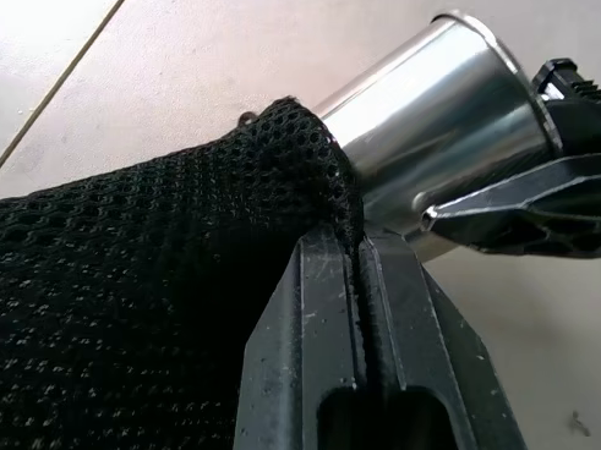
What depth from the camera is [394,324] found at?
0.064 meters

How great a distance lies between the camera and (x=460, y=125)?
10.3 centimetres

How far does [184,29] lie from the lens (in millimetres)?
184

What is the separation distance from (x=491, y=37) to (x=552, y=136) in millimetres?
26

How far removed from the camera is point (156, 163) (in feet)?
0.366

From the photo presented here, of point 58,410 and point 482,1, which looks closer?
point 58,410

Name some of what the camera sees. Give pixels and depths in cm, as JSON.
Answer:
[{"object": "metal cup", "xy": [447, 113], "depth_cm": 10.4}, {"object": "black drawstring pouch", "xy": [92, 322], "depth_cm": 7.9}]

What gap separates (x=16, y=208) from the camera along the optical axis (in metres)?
0.087

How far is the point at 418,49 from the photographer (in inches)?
4.49

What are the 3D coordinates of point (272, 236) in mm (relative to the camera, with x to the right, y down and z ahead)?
(-6, 2, 98)

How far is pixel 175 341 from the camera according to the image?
0.282ft

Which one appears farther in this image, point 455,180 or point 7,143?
point 7,143

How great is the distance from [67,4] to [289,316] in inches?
6.82

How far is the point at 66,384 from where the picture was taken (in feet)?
0.239

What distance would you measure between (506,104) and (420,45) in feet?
0.086

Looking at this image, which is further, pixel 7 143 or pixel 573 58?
pixel 573 58

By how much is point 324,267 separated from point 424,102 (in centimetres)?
5.4

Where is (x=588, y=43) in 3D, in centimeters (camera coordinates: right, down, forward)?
(12.8, -8.1, 20.9)
